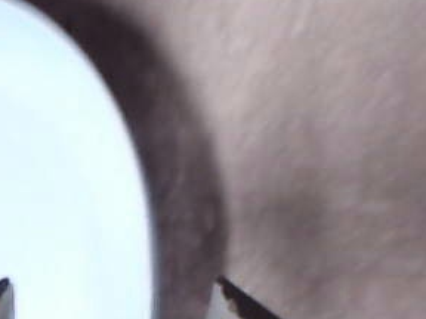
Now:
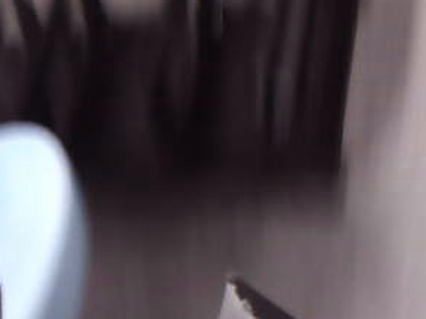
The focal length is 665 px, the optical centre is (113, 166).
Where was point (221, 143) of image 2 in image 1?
out of view
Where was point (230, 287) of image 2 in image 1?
on the gripper
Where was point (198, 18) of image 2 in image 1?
out of view
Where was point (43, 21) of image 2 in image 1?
out of view
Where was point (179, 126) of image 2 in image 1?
out of view
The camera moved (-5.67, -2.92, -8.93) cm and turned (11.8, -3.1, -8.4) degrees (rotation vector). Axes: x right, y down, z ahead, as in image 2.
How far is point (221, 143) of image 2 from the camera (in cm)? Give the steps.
Same point in image 1: out of view, so can't triangulate
Depth by eye ≈ 32.4 cm
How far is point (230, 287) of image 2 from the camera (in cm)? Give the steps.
Same point in image 1: it moves with the camera, so can't triangulate
Depth by eye ≈ 13.3 cm
